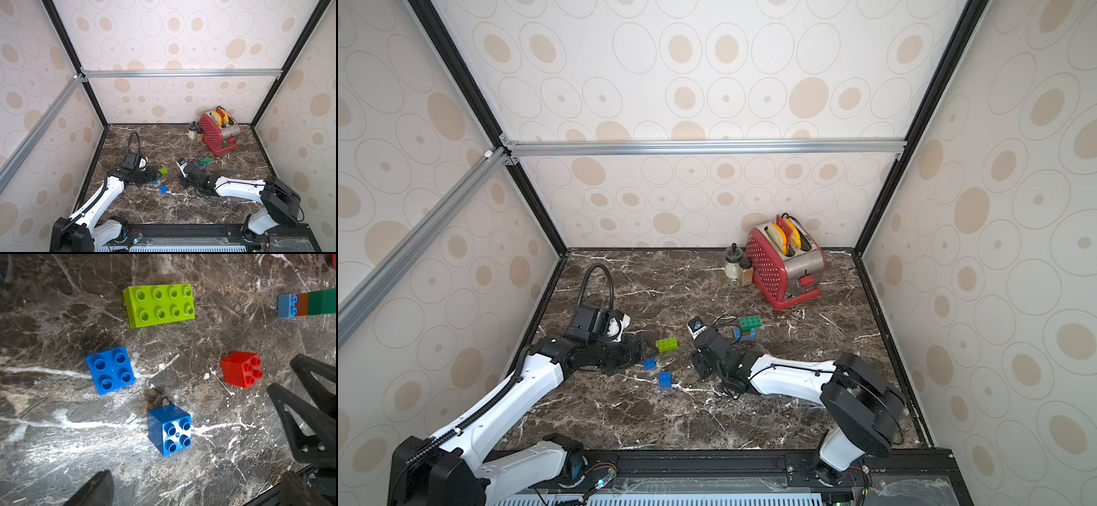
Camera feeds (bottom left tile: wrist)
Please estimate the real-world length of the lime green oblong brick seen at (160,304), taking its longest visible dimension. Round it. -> Probably 0.07 m.
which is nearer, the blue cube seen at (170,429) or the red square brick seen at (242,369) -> I'd say the blue cube.
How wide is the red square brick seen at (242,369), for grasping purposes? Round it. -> I'd estimate 0.05 m.
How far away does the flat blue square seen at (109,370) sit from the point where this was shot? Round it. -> I'd say 0.16 m.
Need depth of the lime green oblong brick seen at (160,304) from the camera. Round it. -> I'd estimate 0.18 m.
